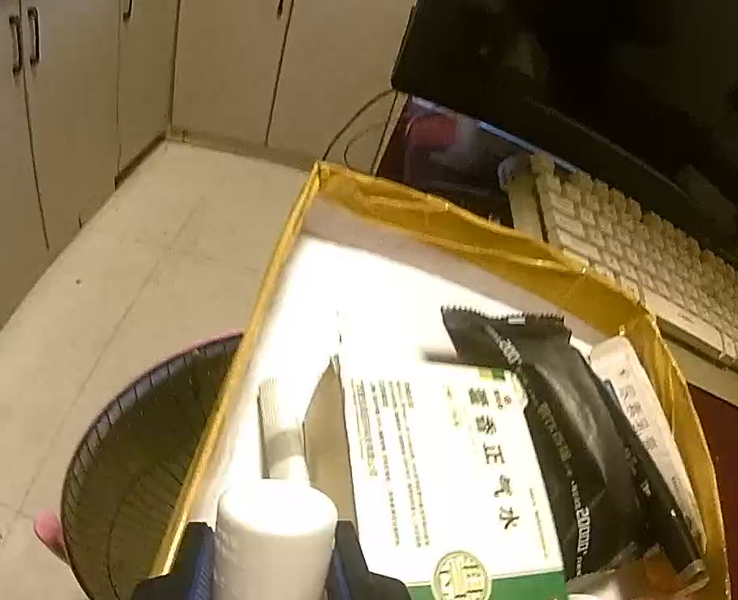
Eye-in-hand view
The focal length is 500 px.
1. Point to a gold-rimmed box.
435,208
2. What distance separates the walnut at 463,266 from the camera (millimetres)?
No walnut visible.
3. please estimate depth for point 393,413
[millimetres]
151
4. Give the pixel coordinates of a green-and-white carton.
443,501
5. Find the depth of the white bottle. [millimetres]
87
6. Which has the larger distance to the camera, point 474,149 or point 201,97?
point 201,97
